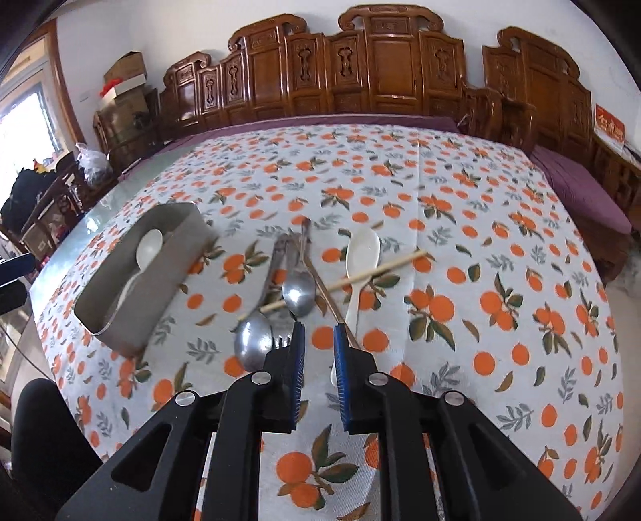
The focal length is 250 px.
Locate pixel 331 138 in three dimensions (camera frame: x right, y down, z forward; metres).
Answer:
(0.027, -0.304, 0.511)

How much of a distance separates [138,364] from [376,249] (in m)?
0.28

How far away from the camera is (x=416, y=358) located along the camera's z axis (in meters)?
0.18

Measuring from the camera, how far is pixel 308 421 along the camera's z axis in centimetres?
15.6

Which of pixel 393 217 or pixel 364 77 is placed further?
pixel 364 77

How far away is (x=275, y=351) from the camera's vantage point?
3.86 inches

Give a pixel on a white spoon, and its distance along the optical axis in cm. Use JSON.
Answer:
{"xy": [362, 250], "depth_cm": 24.1}

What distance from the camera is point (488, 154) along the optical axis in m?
0.41

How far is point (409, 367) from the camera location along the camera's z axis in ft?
0.56

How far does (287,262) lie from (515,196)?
37.4cm

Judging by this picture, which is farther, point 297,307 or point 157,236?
point 157,236

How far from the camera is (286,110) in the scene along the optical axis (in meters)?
1.17

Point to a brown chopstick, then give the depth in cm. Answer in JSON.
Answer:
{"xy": [330, 304], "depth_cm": 22.1}

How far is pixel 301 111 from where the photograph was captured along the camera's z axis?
1148 millimetres

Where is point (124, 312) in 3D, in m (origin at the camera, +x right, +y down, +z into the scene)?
(-0.195, 0.042, 0.188)

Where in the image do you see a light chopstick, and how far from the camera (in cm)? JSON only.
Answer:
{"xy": [360, 276], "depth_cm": 22.8}

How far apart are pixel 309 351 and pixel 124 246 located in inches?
12.03

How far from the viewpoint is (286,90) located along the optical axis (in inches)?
43.24

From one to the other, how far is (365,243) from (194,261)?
0.692ft

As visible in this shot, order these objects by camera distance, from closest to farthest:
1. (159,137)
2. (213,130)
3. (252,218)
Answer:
(252,218), (213,130), (159,137)
